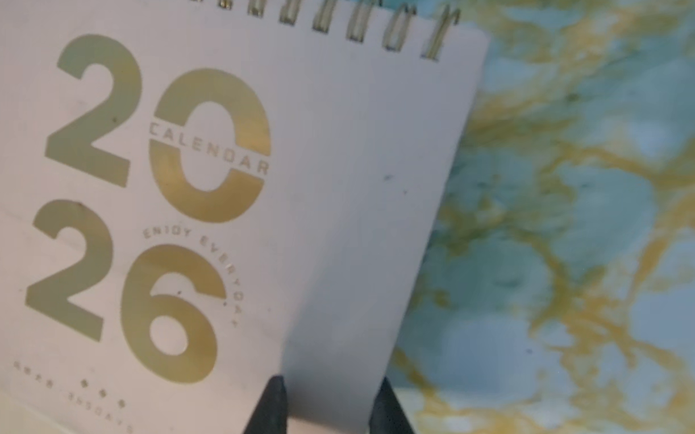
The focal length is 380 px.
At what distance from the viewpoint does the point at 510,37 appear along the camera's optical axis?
0.298ft

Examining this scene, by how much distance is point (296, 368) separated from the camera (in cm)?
9.8

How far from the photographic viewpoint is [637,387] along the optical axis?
0.317ft

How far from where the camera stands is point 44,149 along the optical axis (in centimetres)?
10.1

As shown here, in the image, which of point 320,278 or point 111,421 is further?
point 111,421

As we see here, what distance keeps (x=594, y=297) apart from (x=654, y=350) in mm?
16

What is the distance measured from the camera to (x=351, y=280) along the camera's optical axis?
0.09m

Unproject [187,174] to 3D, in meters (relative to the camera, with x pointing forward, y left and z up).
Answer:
(0.094, 0.041, 0.011)

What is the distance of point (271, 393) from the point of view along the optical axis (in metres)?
0.09

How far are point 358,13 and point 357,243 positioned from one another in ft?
0.16

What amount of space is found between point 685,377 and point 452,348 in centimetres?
4.9

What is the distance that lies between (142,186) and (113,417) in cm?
6.7

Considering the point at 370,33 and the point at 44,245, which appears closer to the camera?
the point at 370,33

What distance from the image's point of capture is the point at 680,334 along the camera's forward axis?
93 mm

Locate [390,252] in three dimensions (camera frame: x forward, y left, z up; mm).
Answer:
(89, -9, -7)

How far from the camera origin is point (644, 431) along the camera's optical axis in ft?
0.32

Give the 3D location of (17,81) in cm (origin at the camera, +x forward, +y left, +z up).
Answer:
(9.9, 9.5, 3.6)

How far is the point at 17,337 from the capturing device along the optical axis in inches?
4.57

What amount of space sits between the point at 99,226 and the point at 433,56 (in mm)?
97

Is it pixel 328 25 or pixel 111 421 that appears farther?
pixel 111 421

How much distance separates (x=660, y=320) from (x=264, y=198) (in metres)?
0.09
